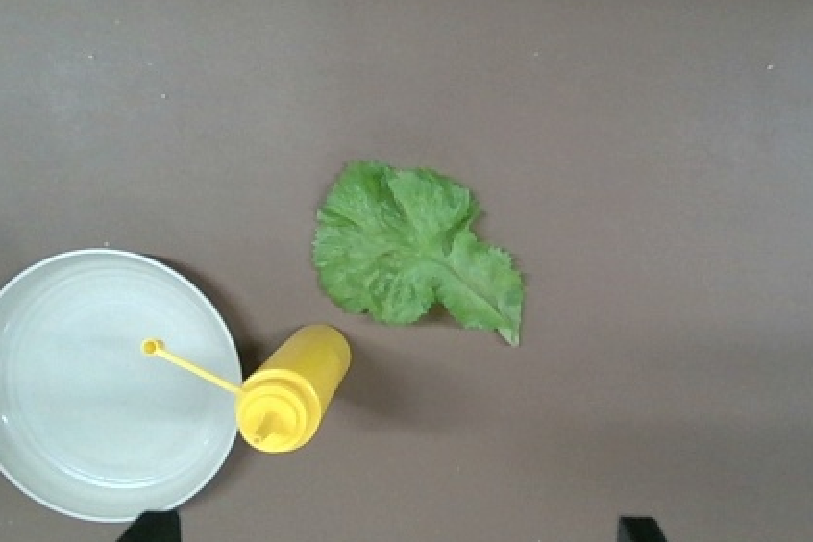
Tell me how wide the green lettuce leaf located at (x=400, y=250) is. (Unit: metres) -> 0.142
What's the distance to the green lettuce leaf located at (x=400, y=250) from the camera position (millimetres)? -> 535
